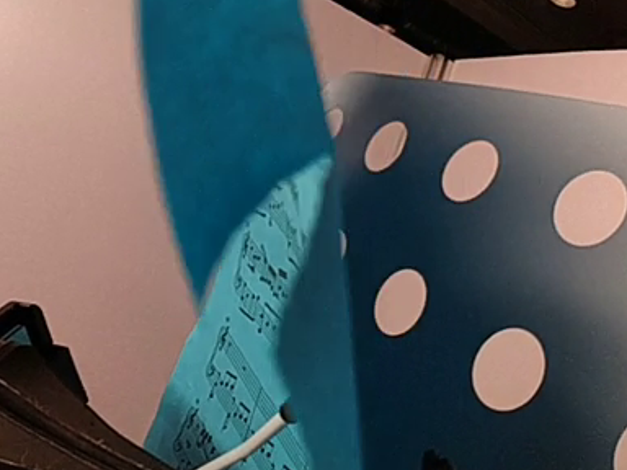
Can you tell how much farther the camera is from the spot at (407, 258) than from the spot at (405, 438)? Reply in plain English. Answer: The gap is 2.5cm.
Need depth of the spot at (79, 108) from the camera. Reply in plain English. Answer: I'd say 61.4cm.
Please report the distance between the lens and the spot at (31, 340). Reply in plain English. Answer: The depth is 18.6cm.
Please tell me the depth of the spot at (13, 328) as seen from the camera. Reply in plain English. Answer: 18.0cm or so.
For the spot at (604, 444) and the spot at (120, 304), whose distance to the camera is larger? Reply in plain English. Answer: The more distant is the spot at (120, 304).
